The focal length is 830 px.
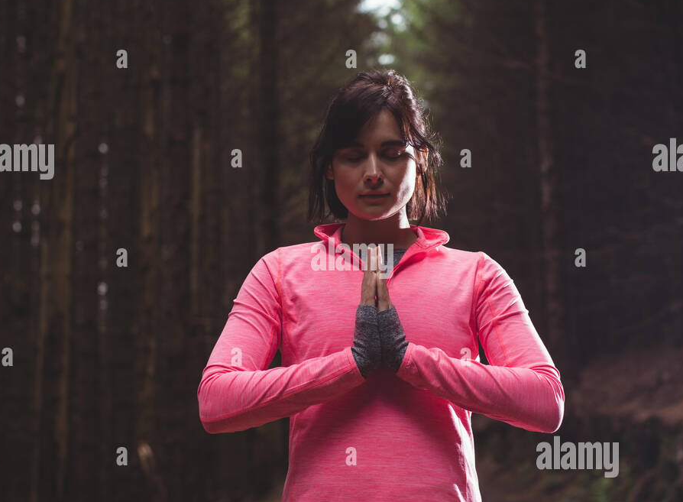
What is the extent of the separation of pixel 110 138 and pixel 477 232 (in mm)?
11585

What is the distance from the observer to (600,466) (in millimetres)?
13414

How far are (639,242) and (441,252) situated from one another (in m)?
15.8

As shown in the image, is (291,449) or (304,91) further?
(304,91)

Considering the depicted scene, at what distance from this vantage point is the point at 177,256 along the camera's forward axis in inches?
514

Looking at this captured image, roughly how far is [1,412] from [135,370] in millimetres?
2200

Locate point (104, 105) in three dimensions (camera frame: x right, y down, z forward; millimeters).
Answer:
(-4868, -2970, 17320)

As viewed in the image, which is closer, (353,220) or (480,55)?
(353,220)

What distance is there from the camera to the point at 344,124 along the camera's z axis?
7.69 ft

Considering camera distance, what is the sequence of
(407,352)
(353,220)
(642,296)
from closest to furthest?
1. (407,352)
2. (353,220)
3. (642,296)

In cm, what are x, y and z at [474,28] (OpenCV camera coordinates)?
(305, -510, 1936)

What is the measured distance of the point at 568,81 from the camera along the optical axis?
1583cm

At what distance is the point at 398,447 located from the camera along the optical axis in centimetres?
210

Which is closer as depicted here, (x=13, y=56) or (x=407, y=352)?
(x=407, y=352)

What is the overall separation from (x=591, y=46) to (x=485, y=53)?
2.49m

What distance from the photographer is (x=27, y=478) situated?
41.9ft

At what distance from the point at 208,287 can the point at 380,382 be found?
13.2 m

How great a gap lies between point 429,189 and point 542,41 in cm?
1458

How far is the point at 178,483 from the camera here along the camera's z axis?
43.4 ft

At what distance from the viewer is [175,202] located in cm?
1318

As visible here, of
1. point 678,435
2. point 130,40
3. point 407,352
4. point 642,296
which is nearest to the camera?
point 407,352

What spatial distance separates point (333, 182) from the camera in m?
2.64

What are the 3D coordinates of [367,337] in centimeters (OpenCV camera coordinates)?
(7, 21, 206)
